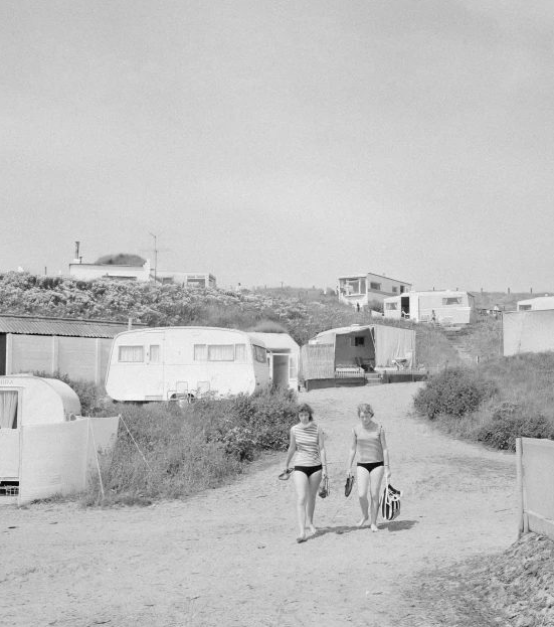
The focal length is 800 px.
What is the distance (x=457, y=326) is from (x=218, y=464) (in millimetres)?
36412

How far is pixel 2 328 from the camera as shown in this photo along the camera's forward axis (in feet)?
83.8

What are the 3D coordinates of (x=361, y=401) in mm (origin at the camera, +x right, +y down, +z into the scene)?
(2441, 2530, 23245)

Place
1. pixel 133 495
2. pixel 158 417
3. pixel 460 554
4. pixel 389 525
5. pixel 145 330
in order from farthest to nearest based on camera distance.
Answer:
1. pixel 145 330
2. pixel 158 417
3. pixel 133 495
4. pixel 389 525
5. pixel 460 554

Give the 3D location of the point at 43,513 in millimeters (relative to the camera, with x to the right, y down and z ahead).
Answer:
(-3496, 2999, 12052)

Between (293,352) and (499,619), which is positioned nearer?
(499,619)

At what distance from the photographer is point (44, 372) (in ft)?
82.1

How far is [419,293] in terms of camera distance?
177 ft

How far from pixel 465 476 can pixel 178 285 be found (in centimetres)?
3602

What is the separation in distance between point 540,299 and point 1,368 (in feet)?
96.0

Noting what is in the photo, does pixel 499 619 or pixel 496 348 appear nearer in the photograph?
pixel 499 619

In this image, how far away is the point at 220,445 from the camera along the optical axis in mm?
15647

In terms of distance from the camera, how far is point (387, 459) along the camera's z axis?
29.8ft

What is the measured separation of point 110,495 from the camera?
12787 mm

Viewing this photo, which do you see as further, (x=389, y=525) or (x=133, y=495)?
(x=133, y=495)

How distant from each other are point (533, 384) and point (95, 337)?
14.4 metres

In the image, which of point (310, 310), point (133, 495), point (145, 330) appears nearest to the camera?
point (133, 495)

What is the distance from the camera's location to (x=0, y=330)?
997 inches

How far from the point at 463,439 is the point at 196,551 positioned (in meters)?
9.97

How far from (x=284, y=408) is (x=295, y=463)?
8871 mm

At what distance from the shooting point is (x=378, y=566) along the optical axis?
7.41 metres

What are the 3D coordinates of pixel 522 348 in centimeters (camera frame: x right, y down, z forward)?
(946, 136, 3100)

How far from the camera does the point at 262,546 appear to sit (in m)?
8.99
